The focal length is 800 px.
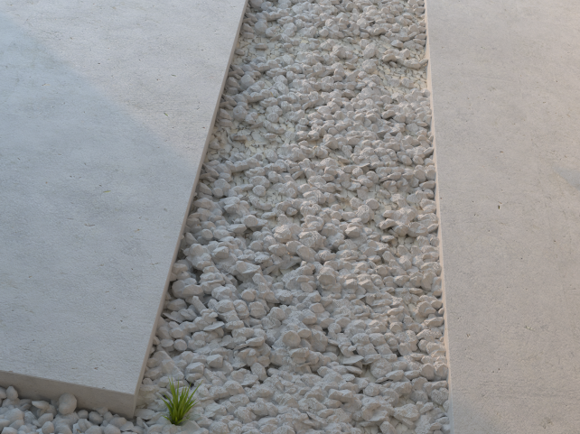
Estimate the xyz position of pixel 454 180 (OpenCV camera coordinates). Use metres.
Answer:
(0.60, -0.13, 2.90)

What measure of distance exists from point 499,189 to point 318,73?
3.00 feet

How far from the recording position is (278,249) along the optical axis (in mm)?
2455

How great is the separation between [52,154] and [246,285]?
2.44 feet

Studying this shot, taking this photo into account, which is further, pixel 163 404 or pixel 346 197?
pixel 346 197

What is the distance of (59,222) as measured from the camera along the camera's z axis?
2304mm

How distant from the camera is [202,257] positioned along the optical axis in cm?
237

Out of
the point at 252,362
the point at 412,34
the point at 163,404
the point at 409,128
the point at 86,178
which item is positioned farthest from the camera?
the point at 412,34

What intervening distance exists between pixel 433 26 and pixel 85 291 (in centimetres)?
228

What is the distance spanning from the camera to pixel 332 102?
314 centimetres

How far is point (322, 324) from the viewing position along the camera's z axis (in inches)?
90.8

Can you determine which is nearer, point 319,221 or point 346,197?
point 319,221

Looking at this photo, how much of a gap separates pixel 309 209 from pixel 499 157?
2.88ft

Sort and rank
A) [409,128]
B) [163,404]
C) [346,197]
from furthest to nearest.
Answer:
[409,128] > [346,197] > [163,404]

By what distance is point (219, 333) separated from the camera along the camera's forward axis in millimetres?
2202

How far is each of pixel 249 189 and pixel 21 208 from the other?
2.52 ft

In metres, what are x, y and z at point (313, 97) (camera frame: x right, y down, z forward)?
(0.09, -0.47, 3.16)

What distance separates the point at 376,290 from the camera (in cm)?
244

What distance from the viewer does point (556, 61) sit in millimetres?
3703

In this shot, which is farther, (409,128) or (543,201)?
(409,128)

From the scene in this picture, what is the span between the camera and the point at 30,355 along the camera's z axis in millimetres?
1953

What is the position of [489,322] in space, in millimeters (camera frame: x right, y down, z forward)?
(603, 320, 2401)

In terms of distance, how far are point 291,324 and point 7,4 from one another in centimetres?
179
